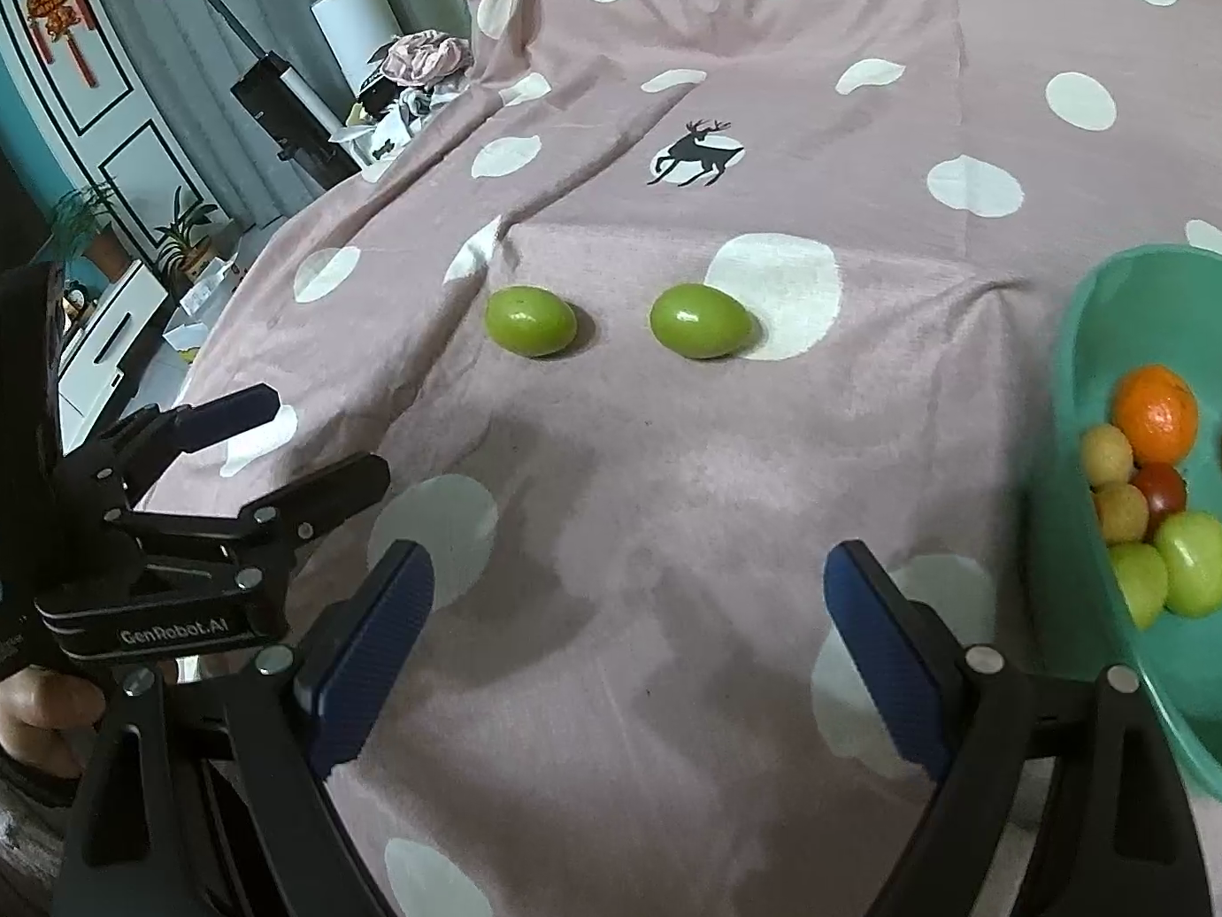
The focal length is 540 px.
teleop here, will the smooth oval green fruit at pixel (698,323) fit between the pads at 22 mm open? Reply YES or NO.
NO.
